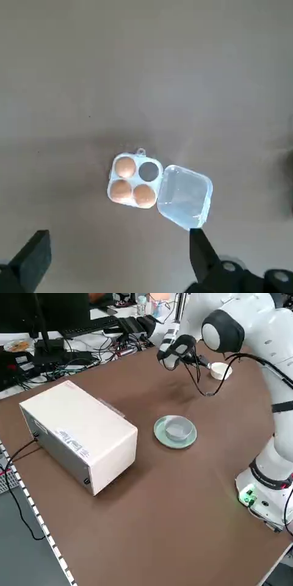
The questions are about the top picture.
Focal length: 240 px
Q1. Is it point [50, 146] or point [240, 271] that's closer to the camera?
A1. point [240, 271]

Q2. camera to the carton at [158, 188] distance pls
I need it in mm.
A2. about 458 mm

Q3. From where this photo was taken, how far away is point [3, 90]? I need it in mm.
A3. about 477 mm

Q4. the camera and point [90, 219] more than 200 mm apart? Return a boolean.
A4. true

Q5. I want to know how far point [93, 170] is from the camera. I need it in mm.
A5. about 502 mm

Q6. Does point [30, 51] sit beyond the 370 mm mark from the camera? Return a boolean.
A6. true

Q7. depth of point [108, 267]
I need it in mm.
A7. about 527 mm

